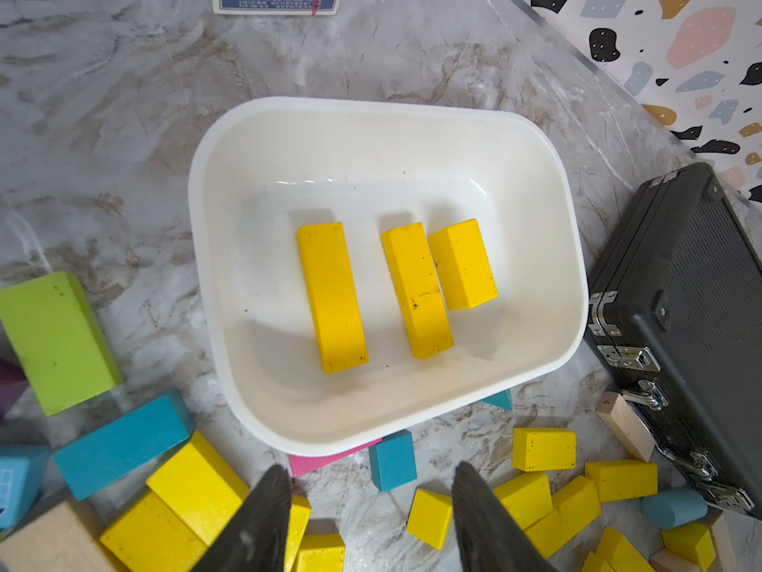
Input: Between the short yellow block at x=459, y=249 and the small teal cube at x=392, y=455, which lies closer to the gripper fingers?
Output: the small teal cube
